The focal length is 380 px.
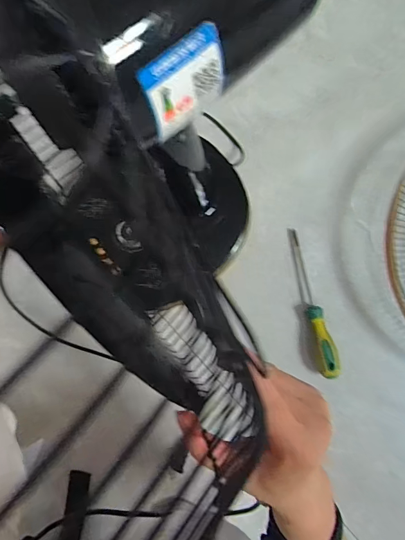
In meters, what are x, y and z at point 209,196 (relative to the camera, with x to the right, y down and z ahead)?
(0.011, -0.111, 0.569)

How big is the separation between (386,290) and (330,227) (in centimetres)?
13.7

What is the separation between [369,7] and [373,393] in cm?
68.2

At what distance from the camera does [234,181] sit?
0.59 meters

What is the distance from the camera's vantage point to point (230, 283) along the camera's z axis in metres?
0.60

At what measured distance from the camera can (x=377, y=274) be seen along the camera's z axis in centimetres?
62.3

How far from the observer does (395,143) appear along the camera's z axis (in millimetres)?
673

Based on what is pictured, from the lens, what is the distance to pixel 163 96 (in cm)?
18.5

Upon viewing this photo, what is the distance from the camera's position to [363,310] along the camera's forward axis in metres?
0.62

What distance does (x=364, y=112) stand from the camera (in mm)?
615

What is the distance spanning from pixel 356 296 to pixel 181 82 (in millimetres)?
526

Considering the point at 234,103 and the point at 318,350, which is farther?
the point at 234,103

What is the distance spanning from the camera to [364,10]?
69.9cm

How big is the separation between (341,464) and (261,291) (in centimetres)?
29.5

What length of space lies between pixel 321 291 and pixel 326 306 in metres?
0.03

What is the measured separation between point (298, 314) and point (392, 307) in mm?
157

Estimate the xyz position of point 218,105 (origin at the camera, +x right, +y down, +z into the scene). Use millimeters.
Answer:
(27, -282, 649)

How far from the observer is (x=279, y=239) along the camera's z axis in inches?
24.28

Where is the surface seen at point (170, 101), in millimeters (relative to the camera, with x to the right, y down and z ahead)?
(-16, -84, 190)
